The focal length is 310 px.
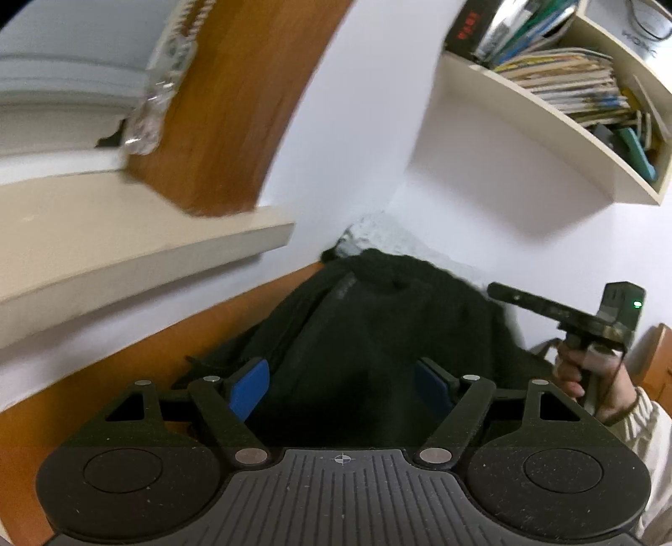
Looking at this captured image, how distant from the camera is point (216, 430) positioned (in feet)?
0.22

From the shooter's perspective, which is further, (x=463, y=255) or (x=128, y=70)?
(x=463, y=255)

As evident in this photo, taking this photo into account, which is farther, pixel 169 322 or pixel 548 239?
pixel 548 239

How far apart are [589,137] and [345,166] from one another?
1.514 feet

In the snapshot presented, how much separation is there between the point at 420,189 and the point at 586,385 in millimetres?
621

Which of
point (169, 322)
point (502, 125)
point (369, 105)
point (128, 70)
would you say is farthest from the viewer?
point (502, 125)

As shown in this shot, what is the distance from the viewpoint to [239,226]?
22.5cm

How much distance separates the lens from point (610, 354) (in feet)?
0.71

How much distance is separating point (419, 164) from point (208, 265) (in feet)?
2.17

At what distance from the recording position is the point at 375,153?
0.50 metres

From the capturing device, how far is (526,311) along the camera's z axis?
72.6 cm

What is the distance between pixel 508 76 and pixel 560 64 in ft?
0.40

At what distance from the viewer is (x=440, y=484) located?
5.0 centimetres

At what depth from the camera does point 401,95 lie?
438mm

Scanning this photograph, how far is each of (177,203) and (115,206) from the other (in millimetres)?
50

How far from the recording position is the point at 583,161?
0.51m

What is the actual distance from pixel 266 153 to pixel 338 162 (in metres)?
0.18

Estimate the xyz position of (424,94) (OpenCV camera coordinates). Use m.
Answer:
(0.154, -0.366, 0.525)

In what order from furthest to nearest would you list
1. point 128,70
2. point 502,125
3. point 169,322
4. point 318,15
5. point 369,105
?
point 502,125, point 369,105, point 169,322, point 318,15, point 128,70

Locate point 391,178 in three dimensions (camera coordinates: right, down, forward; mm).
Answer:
(101, -229, 675)

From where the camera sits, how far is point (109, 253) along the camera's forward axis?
4.97 inches

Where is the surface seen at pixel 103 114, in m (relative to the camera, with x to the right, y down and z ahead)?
(-0.190, -0.130, 0.163)

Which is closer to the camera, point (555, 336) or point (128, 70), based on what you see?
point (128, 70)
